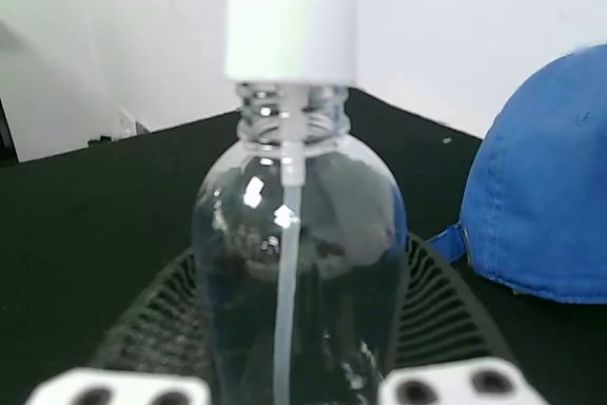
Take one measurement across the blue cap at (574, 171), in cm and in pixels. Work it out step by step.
Physical size ≈ 12.3 cm
Opposite edges: (549, 299), (600, 46)
Size in pixels = √((600 - 549)² + (299 - 46)²) = 258 px
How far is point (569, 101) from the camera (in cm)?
21.7
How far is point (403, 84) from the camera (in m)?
0.513
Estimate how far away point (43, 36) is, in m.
1.396
